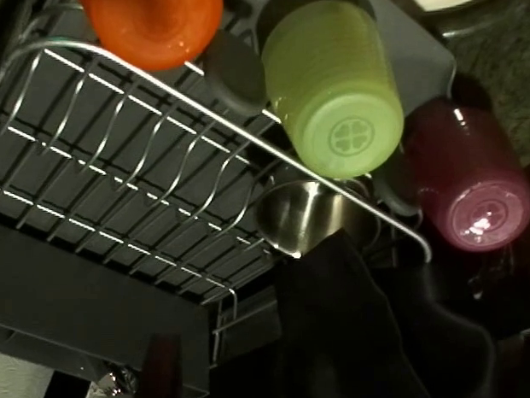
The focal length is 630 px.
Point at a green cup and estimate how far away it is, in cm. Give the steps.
Position in the image: (335, 102)
Edge pixels: (274, 110), (390, 68)
Apparent size = sqrt((390 - 274)^2 + (110 - 68)^2) = 123 px
True size: about 6.5 cm
Depth = focal length * true size / apparent size = 630 * 6.5 / 123 = 33.3 cm
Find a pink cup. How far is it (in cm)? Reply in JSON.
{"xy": [475, 198], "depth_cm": 37.8}
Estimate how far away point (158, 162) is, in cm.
50.8
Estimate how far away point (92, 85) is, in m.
0.442
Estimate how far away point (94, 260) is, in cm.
63.7
